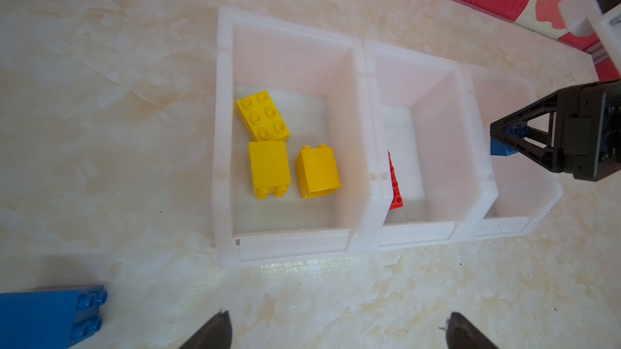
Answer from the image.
Q1. If the gripper is at the image centre, which way, left or right, must it move in the image to get away from the blue brick at pixel (63, 308)?
1. right
2. left
A1. 1

Q2. After rotating the image 180 degrees, does the blue brick at pixel (63, 308) appear to the left of the small yellow brick at pixel (268, 164)?
1. yes
2. no
A2. 2

